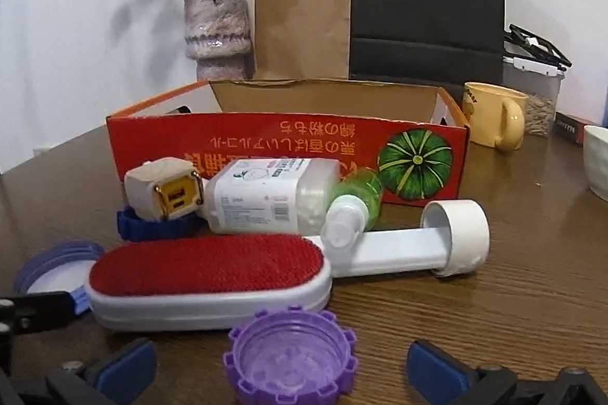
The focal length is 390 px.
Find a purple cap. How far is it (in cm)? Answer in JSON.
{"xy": [289, 362], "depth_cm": 14.9}
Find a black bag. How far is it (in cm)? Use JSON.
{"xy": [426, 12], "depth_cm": 49.2}
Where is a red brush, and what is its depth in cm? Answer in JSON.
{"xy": [197, 283], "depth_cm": 18.0}
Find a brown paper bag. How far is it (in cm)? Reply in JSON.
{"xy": [301, 9], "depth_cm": 60.6}
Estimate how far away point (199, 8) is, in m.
0.609
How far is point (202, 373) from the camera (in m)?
0.168
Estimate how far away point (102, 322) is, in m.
0.182
